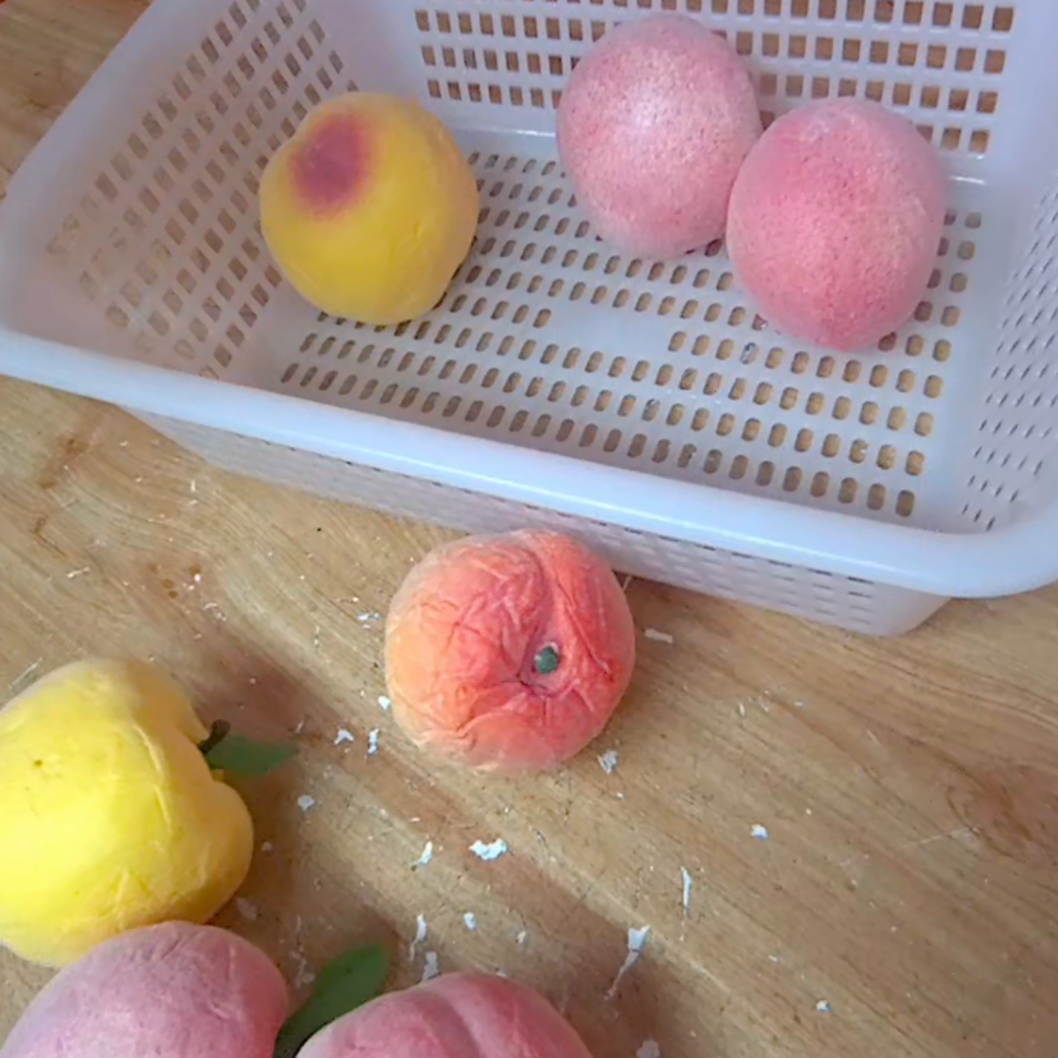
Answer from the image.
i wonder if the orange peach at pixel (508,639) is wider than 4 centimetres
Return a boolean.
true
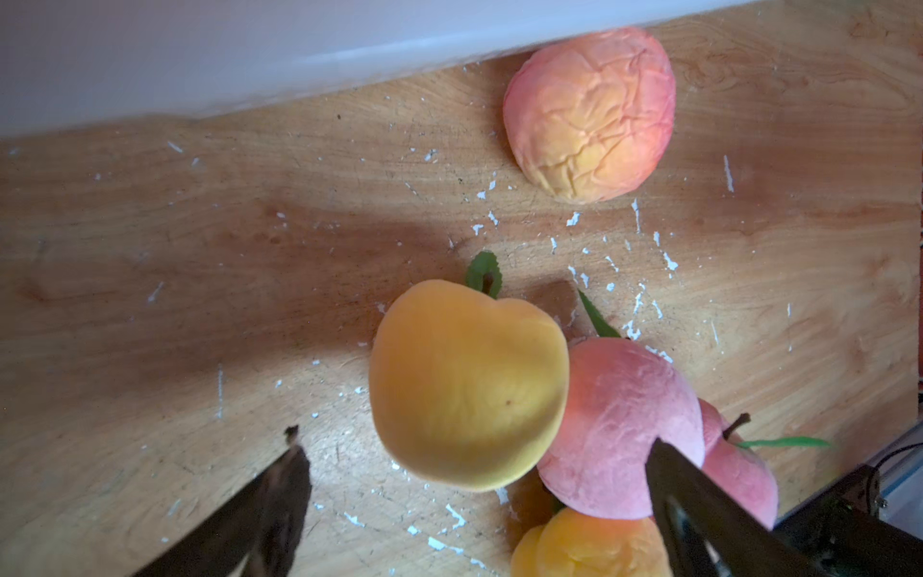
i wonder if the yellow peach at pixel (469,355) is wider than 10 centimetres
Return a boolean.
false
